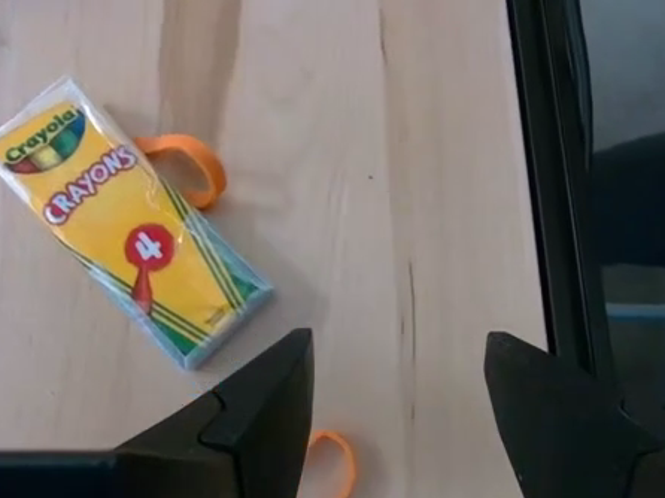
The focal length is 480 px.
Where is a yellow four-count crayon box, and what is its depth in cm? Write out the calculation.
Position in the image: (123, 234)
Endpoints: (21, 112), (230, 332)
Span in pixels = sqrt((230 - 21)**2 + (332 - 112)**2) = 303 px
Actual span ~ 9.8 cm
Depth = focal length * actual span / span in pixels = 480 * 9.8 / 303 = 15.5 cm
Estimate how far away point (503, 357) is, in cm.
9.2
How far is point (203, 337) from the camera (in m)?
0.146
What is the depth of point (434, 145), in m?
0.178
